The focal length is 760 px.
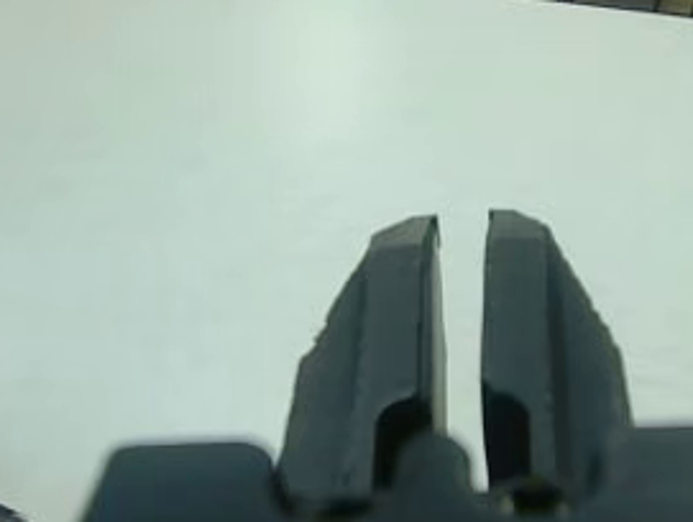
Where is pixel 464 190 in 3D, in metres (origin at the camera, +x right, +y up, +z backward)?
(0.057, 0.034, -0.366)

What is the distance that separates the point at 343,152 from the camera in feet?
1.339

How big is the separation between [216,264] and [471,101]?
19.8cm

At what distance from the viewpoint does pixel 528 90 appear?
45.3 centimetres

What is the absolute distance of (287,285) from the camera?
0.316 m

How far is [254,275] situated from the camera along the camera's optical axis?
32.6 centimetres

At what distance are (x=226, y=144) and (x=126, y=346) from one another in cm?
16.0

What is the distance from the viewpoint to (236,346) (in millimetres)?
290

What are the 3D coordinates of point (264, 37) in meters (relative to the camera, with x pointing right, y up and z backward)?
(-0.058, 0.162, -0.563)

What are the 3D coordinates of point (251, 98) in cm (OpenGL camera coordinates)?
(-5.6, 9.8, -47.3)

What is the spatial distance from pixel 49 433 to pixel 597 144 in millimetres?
288

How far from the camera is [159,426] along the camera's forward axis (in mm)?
260

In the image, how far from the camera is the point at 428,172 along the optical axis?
382 mm

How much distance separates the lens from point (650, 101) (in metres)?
0.431

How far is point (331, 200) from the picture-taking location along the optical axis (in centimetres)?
36.7

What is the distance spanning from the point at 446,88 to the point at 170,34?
224 mm
